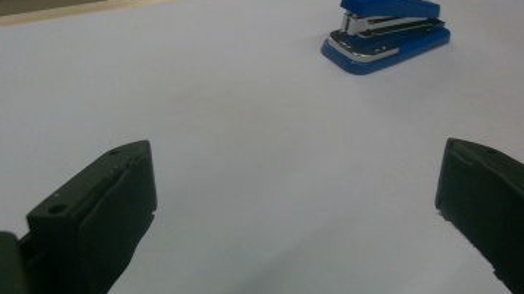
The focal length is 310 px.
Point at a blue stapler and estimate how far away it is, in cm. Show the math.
Pixel: (393, 28)
Endpoints: (323, 46), (435, 3)
Size in the image = sqrt((435 - 323)^2 + (46 - 3)^2) = 120 px
Real size: about 11.3 cm
Distance from the camera = focal length * real size / size in the image = 310 * 11.3 / 120 = 29.2 cm
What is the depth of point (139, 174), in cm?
8.1
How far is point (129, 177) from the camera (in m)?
0.076
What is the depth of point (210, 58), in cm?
28.8
